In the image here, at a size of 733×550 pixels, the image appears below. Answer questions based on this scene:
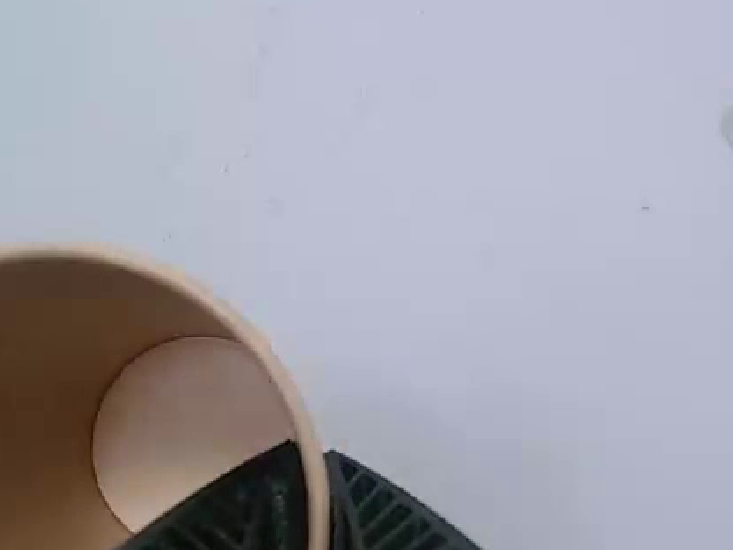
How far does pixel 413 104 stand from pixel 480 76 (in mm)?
30

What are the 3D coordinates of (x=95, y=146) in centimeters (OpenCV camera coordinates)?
(-12.1, -5.7, 36.1)

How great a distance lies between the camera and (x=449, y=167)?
13.41 inches

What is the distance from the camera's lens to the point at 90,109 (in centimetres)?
36.2

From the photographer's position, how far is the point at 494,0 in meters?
0.325

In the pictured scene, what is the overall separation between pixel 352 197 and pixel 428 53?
67 millimetres

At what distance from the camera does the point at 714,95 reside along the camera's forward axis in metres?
0.321

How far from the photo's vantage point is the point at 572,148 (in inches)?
12.89

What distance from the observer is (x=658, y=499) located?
0.332 meters

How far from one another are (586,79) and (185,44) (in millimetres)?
173

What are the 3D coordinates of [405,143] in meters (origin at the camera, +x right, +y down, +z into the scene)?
(0.017, -0.056, 0.343)

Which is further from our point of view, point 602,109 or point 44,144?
point 44,144

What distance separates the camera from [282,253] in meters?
0.348

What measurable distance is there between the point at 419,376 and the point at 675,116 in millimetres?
149

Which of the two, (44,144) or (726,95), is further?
(44,144)

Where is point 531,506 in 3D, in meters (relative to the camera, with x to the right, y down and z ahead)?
(0.072, 0.101, 0.338)

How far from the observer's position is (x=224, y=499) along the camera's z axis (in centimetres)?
11.0

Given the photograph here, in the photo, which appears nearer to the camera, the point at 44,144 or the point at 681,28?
the point at 681,28

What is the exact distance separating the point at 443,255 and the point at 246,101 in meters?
0.110

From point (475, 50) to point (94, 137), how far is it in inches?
6.76

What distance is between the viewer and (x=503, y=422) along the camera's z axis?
1.109 feet
